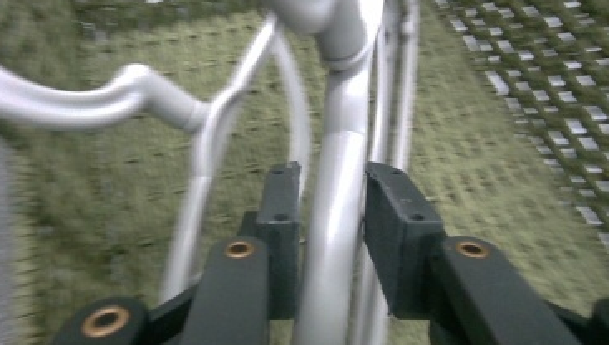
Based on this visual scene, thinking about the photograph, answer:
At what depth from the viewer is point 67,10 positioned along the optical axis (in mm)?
199

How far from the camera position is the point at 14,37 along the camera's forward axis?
130 millimetres

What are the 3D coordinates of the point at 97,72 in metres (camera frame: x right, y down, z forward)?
(-0.123, -0.059, 0.211)

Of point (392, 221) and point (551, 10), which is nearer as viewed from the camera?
point (392, 221)

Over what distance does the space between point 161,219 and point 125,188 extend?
0.087ft

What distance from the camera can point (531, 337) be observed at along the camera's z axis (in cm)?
5.1

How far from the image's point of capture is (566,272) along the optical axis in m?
0.182

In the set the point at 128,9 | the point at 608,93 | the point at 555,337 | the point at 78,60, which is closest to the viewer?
the point at 555,337

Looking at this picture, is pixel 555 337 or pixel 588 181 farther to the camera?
pixel 588 181

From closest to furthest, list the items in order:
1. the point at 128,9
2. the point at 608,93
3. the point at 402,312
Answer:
the point at 402,312, the point at 608,93, the point at 128,9

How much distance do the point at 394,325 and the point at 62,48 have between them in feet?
0.693

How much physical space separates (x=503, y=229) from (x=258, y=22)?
194 mm

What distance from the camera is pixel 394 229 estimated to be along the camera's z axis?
82 millimetres

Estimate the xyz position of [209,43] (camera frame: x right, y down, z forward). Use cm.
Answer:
(-6.0, -8.2, 22.7)

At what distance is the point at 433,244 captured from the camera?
0.256 ft

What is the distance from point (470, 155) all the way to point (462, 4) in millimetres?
112

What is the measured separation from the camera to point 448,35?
24.4 centimetres

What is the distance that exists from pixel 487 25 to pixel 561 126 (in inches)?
3.12

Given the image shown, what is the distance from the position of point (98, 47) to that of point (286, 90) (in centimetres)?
11.8

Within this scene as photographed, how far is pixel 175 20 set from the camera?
0.763ft

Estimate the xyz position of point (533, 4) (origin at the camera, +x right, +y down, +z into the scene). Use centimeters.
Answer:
(12.6, -9.3, 19.6)

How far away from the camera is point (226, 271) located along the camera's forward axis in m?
0.067
